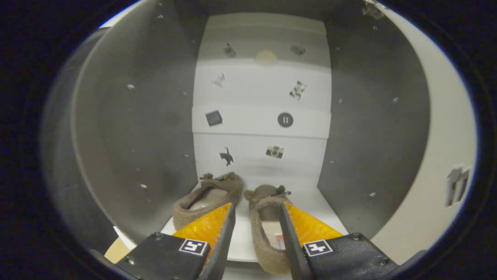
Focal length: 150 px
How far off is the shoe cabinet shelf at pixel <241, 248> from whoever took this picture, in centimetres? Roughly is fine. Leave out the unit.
17

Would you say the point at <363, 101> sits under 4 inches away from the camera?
No

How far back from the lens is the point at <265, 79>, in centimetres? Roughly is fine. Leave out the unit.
34

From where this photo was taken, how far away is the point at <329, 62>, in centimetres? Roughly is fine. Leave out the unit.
31

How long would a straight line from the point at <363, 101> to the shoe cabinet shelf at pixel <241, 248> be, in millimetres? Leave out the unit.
354

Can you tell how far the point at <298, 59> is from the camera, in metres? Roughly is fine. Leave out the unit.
0.32

